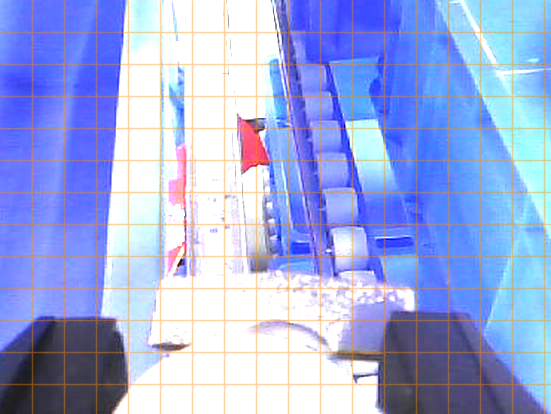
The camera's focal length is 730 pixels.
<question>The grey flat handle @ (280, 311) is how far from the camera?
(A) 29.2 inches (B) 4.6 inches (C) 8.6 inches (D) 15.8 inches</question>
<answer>B</answer>
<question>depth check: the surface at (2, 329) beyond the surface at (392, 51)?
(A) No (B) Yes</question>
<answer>A</answer>
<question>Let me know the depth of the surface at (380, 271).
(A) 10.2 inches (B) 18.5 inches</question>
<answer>B</answer>
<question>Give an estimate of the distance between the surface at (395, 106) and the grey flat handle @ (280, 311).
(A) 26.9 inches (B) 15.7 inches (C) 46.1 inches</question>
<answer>B</answer>
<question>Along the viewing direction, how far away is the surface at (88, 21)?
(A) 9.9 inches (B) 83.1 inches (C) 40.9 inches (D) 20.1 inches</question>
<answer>D</answer>
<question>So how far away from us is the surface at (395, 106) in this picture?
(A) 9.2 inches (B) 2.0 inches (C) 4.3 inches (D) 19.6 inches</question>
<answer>D</answer>
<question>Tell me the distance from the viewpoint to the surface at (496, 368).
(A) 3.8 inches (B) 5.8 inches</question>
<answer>A</answer>
